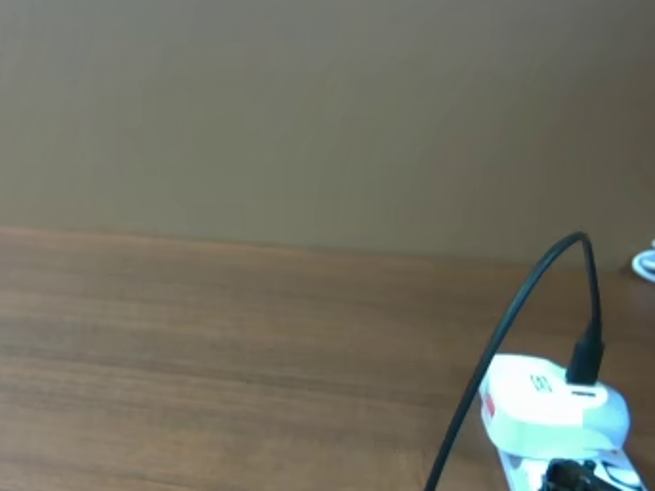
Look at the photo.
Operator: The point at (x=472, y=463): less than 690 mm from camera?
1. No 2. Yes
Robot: 2
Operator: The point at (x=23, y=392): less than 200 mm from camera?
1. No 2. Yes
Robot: 1
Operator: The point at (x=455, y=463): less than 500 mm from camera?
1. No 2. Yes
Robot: 2
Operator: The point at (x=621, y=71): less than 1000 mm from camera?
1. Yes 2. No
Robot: 1
